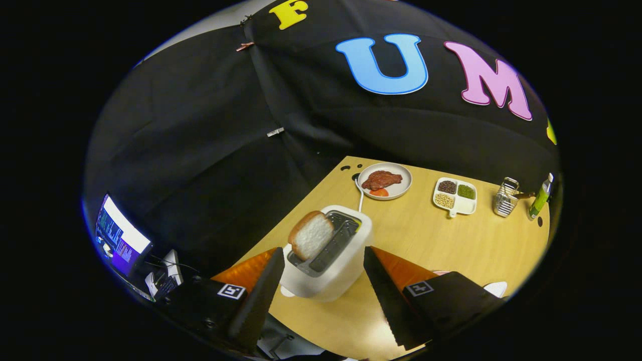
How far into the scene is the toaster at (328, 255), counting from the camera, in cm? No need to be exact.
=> 25 cm
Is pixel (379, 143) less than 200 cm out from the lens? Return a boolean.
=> true
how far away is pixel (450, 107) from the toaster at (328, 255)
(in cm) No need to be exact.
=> 63 cm
